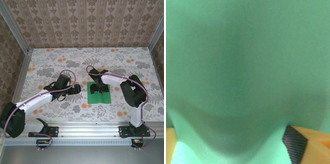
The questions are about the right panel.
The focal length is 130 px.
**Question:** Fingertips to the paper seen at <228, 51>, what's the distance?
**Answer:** 5.7 centimetres.

